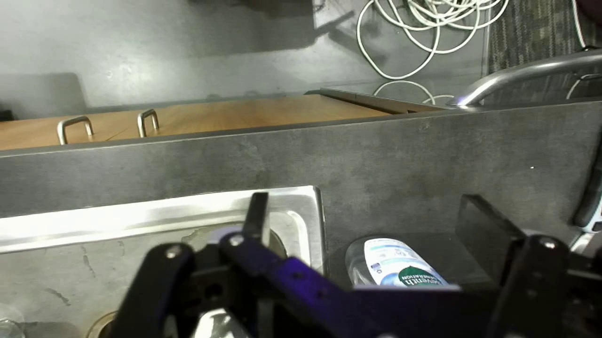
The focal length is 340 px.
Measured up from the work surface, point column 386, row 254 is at 1.8 in.
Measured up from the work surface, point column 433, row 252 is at 0.0 in.
